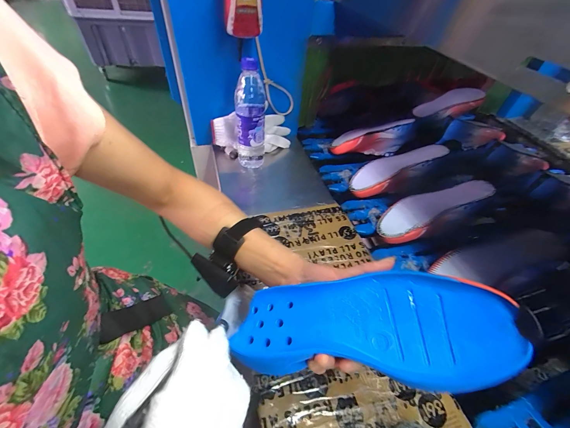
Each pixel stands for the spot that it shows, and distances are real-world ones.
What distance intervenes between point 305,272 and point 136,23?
2.821 metres

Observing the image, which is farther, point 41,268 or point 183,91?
point 183,91

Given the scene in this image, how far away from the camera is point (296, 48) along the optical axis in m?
0.617

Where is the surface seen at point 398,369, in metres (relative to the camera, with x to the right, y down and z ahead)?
(0.098, 0.134, 0.228)

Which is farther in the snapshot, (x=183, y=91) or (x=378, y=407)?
(x=183, y=91)

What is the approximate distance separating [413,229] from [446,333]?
32.1cm

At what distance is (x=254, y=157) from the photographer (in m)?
0.648

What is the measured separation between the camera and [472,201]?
53.2 centimetres

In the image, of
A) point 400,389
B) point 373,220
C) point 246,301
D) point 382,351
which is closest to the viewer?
point 382,351

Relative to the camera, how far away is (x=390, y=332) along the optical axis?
0.817ft

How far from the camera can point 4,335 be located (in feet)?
0.462

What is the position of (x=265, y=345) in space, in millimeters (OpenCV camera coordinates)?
(-20, 136, 273)

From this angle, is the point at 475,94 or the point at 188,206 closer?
the point at 188,206

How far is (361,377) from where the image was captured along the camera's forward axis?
34.4 cm

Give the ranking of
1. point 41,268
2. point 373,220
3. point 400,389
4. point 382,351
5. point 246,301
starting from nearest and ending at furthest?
point 41,268
point 382,351
point 246,301
point 400,389
point 373,220

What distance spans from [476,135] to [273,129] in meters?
0.610

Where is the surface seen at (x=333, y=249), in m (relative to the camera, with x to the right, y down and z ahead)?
(0.089, 0.065, 0.485)

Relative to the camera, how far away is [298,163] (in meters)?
0.674

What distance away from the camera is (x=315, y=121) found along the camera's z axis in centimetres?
84.2

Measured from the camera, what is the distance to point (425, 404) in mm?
331

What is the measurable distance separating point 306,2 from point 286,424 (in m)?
0.742

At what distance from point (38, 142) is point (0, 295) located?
0.331ft

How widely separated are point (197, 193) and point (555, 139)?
1.143m
